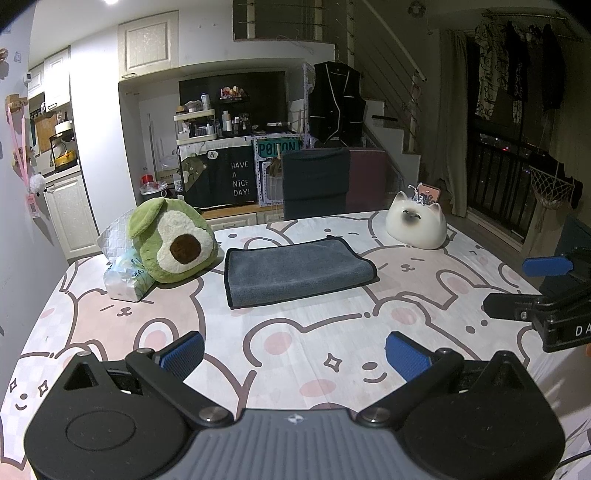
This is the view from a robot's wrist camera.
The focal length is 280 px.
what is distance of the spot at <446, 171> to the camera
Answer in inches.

Estimated at 110.5 inches.

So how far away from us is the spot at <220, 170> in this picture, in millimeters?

Roughly 2133 millimeters from the viewpoint.

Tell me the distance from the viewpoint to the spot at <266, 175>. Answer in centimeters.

The camera is 218.4 centimeters from the spot at <266, 175>.

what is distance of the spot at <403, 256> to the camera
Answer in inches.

The depth is 25.6 inches.

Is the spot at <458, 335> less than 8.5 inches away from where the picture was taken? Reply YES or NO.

NO

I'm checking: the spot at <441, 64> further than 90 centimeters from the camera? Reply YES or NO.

YES

